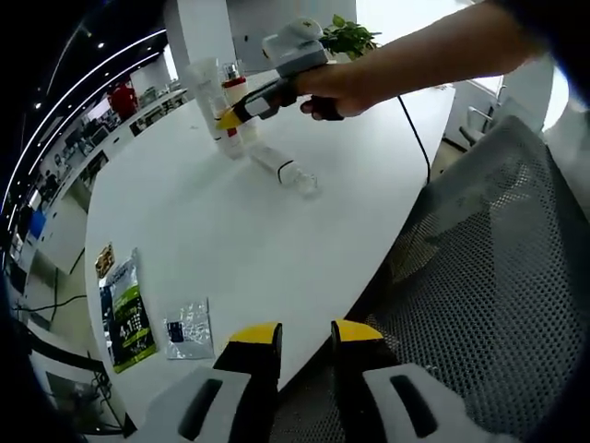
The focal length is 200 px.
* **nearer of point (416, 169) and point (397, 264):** point (397, 264)
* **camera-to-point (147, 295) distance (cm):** 17.5
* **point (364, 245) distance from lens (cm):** 19.3
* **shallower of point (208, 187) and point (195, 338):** point (195, 338)
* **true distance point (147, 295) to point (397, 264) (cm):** 29.8
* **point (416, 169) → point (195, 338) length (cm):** 36.4
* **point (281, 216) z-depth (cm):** 22.4
